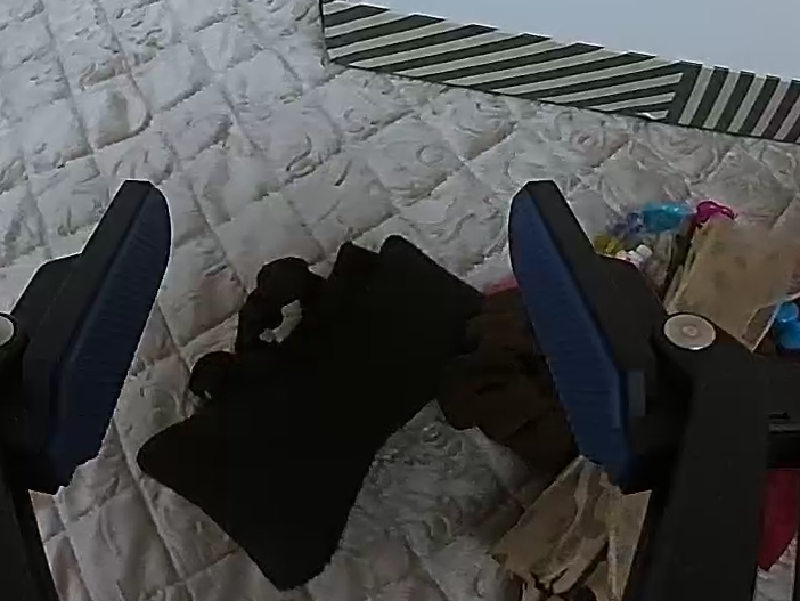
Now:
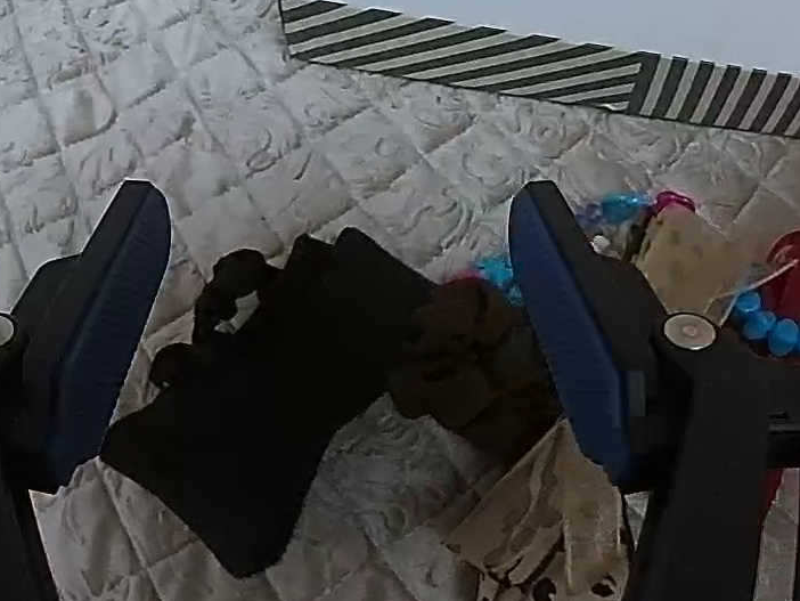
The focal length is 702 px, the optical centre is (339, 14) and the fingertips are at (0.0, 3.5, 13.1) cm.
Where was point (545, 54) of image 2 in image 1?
[586, 62]
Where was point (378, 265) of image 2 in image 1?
[424, 273]
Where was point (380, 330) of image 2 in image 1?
[427, 340]
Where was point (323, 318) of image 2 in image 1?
[368, 327]
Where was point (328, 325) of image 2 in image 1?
[373, 334]
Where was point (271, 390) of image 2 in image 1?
[318, 401]
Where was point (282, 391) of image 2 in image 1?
[328, 402]
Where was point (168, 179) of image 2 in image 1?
[205, 184]
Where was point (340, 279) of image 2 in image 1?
[384, 288]
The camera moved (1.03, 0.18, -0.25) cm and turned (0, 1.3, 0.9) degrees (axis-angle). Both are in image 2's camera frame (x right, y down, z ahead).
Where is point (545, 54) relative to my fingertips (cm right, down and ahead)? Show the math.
Same point in image 1: (586, 62)
Lens distortion: too large to triangulate
Estimated depth ≈ 25.9 cm
Right of the camera ≈ 7.8 cm
Down from the camera ≈ 1.5 cm
Offset = (right, down, depth) - fingertips = (7.8, 1.5, 25.9) - (0.0, 3.5, 13.1) = (7.8, -2.0, 12.8) cm
Between the fingers? no
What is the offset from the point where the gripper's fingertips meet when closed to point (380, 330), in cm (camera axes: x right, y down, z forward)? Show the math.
Same point in image 1: (427, 340)
Lens distortion: too large to triangulate
Estimated depth ≈ 18.4 cm
Right of the camera ≈ 1.1 cm
Down from the camera ≈ 8.9 cm
Offset = (right, down, depth) - fingertips = (1.1, 8.9, 18.4) - (0.0, 3.5, 13.1) = (1.1, 5.4, 5.3) cm
Between the fingers? no
